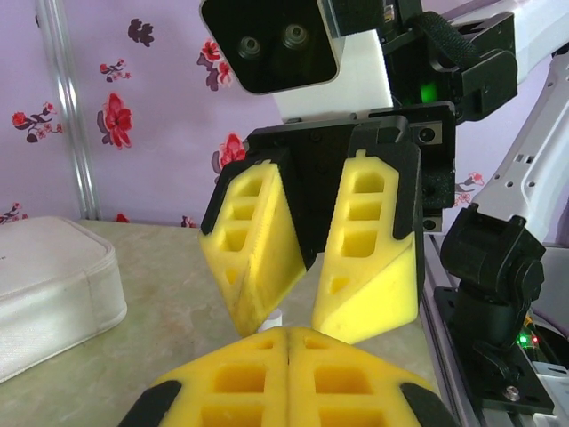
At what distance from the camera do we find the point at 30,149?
2.261 ft

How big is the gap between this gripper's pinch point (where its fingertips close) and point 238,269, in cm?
2.7

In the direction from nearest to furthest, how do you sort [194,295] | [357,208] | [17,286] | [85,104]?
[357,208], [17,286], [194,295], [85,104]

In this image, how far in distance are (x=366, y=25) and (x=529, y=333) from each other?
1.465 feet

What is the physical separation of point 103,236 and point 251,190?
67.2 centimetres

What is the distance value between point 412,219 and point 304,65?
0.229ft

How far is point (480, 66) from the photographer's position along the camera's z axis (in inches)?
7.88

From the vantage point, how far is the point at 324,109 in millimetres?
158

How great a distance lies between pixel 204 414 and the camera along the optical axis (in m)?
0.059

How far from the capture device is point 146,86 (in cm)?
72.8

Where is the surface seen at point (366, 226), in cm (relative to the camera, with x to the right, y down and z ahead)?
(2.5, 0.4, 10.6)

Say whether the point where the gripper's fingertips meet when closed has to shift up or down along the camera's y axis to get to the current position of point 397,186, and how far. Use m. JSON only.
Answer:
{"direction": "up", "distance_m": 0.038}

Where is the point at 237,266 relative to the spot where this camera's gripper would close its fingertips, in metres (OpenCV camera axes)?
(-0.017, -0.012, 0.020)

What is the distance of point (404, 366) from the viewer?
1.217ft

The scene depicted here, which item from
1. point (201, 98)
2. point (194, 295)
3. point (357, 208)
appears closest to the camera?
point (357, 208)

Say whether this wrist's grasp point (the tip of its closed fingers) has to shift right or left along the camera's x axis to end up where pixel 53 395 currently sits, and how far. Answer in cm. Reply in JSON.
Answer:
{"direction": "left", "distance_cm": 22.6}

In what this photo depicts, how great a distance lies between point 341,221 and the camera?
0.363ft

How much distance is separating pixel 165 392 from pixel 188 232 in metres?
0.690

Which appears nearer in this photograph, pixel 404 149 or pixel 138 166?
pixel 404 149

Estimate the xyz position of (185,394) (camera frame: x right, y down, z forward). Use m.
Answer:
(-0.017, 0.032, 0.060)

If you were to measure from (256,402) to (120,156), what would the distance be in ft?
2.742

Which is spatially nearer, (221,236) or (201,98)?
(221,236)

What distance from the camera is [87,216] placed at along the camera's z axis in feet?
2.736

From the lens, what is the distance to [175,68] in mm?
705

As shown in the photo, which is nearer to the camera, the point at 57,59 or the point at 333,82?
the point at 333,82

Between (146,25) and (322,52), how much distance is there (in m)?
0.706

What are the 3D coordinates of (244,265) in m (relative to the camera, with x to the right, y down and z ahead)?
(-0.013, 0.017, 0.115)
